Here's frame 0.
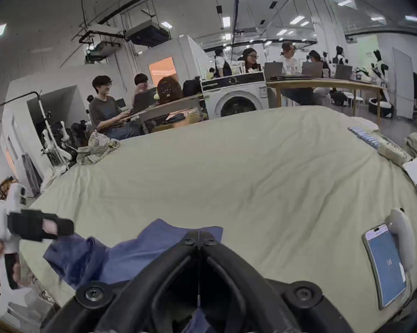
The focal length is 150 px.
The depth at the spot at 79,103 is 345.4 centimetres.
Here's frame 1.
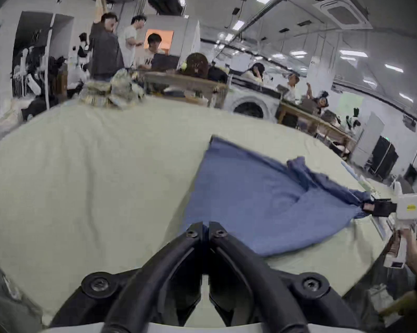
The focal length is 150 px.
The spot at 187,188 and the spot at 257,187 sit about 13.6 centimetres from each other.
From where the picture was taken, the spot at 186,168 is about 28.2 centimetres away.
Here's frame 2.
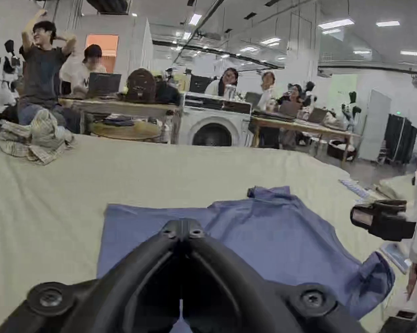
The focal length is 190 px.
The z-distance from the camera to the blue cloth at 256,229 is 50.0 centimetres.
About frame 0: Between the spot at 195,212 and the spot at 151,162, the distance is 36.2 centimetres.
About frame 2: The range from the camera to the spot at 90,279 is 26.1 centimetres.
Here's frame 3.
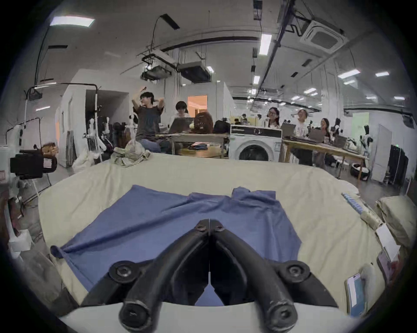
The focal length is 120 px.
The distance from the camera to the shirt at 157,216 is 35.3 centimetres.
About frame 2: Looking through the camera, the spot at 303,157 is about 125.8 centimetres away.
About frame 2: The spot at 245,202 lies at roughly 59.1 centimetres from the camera.
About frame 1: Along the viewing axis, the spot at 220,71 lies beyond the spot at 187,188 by 99.4 centimetres.
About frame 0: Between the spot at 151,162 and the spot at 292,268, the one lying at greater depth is the spot at 151,162.
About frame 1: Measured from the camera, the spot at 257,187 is 28.0 centimetres away.
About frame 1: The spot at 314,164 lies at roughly 51.5 centimetres from the camera.
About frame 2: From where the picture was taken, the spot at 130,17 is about 437.3 centimetres away.
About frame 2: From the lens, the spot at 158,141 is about 167.6 centimetres away.
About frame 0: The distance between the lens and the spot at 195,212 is 31.4 centimetres.
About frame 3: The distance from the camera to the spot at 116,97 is 372.5 centimetres.
